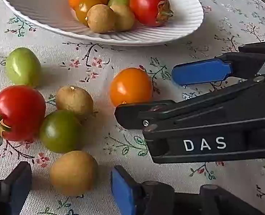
### Tell me the distance from the viewpoint to the light green tomato @ (23, 66). No need to be exact. Tell me briefly.
It's about 7 inches away.

### Say whether the orange tomato @ (130, 86) sits closer to the lens than the dark green tomato @ (61, 131) does. Write 1 for yes and 0 for no.
0

### Along the viewing direction, how far away is point (212, 139)? No need to be exact. Tell me briefly.
Estimated at 4 inches.

